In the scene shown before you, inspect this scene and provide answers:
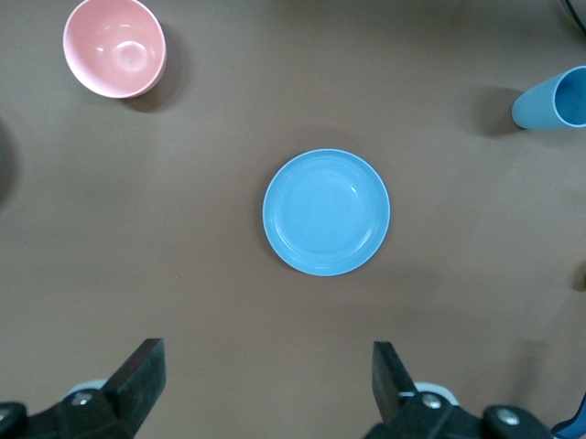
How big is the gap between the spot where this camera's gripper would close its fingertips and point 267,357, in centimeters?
46.7

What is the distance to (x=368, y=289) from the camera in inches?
23.23

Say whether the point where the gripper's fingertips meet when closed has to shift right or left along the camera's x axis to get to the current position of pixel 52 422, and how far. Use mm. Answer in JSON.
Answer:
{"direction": "left", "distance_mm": 57}

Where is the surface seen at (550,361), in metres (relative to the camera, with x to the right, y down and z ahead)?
(0.451, 0.249, 0.620)

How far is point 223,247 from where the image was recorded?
57.2cm

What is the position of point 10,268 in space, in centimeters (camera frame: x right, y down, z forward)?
(-45.7, 7.6, 56.3)

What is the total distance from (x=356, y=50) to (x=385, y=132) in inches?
5.20

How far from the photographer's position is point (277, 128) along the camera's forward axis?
55.3 cm

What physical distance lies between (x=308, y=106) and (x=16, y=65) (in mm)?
441

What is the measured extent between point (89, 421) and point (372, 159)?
0.53m

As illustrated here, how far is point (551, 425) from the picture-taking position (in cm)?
63.5

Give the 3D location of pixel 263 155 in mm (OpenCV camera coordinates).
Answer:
(-51, -104, 557)

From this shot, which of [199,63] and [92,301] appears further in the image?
[92,301]

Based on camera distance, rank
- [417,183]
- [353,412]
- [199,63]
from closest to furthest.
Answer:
[199,63]
[417,183]
[353,412]

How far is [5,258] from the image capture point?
1.839 feet

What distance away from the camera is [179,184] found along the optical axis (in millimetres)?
558

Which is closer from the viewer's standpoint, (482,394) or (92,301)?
(92,301)

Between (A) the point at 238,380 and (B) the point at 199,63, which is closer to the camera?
(B) the point at 199,63

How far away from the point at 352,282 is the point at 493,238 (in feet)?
0.81

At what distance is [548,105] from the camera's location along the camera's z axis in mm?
477

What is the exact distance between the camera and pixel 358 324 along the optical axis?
597 mm

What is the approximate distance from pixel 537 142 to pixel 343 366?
491 mm

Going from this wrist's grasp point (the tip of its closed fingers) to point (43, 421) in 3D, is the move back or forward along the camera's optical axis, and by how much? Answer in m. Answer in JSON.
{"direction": "back", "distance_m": 0.062}

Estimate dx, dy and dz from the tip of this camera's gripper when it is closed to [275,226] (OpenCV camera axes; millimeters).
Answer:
(-21, -51, 397)

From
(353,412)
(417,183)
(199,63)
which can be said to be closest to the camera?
(199,63)

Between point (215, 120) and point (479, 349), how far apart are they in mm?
588

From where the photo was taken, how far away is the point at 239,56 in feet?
1.77
